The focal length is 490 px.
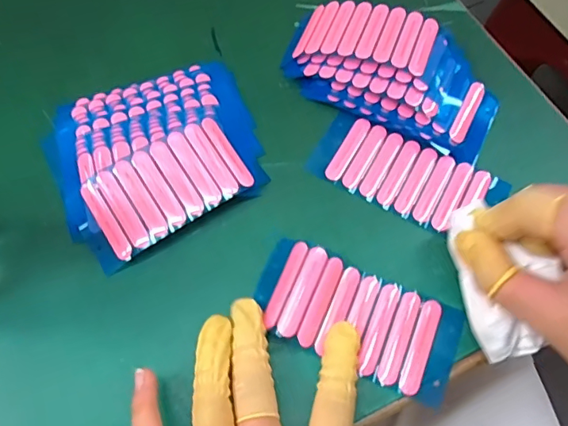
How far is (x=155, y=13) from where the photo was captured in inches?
14.49

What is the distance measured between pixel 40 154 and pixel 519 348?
30.0cm

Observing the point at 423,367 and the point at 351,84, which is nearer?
the point at 423,367

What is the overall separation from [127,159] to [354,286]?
0.503 ft

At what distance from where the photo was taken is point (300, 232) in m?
0.29

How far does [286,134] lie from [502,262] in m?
0.16

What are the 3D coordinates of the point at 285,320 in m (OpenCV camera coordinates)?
(0.001, 0.057, 0.259)

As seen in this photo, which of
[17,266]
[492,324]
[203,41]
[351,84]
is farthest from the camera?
[203,41]

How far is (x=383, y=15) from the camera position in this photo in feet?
1.08

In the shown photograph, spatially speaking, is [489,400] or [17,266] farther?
[489,400]

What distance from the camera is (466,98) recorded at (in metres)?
0.32

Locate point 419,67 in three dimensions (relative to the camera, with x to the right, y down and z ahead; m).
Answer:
(0.086, -0.092, 0.312)

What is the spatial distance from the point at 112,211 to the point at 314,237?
0.391ft

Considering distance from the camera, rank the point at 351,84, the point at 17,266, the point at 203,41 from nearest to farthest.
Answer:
1. the point at 17,266
2. the point at 351,84
3. the point at 203,41

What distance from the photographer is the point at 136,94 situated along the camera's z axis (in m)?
0.33

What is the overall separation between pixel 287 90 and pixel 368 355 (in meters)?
0.18

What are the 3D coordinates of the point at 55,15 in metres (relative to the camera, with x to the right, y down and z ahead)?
(-0.171, -0.148, 0.365)

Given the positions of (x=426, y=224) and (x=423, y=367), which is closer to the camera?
(x=423, y=367)

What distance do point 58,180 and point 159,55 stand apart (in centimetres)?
11.3

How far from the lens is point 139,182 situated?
0.29 m

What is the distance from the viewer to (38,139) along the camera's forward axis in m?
0.32

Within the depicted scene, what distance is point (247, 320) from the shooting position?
252mm

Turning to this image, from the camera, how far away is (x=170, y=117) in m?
0.31
